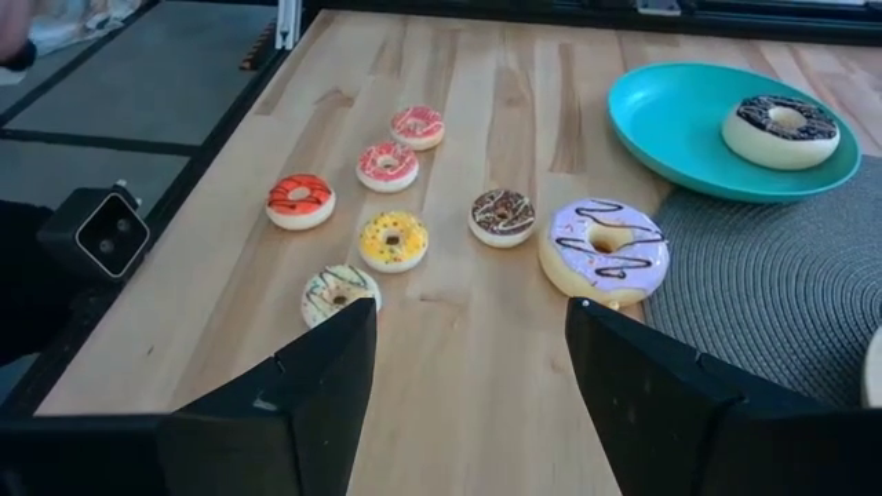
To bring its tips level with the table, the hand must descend 0.153 meters.
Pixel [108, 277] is 0.018 meters above the table.
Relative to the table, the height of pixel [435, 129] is 0.016 meters.
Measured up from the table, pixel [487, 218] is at 0.017 meters.
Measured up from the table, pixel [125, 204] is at 0.039 meters.
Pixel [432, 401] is 0.000 meters above the table.
